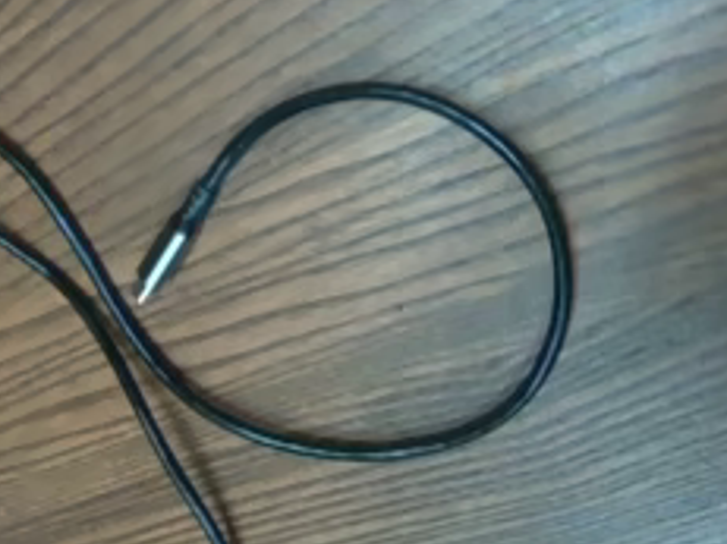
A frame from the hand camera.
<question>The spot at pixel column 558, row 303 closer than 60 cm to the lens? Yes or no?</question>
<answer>Yes.</answer>
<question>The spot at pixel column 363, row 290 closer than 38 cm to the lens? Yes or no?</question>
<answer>Yes.</answer>
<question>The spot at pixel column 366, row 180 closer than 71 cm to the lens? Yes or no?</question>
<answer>Yes.</answer>
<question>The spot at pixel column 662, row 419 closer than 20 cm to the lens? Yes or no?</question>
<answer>No.</answer>
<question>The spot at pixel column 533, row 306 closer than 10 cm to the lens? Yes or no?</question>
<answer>No.</answer>
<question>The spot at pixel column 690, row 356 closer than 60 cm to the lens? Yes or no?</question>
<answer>Yes.</answer>
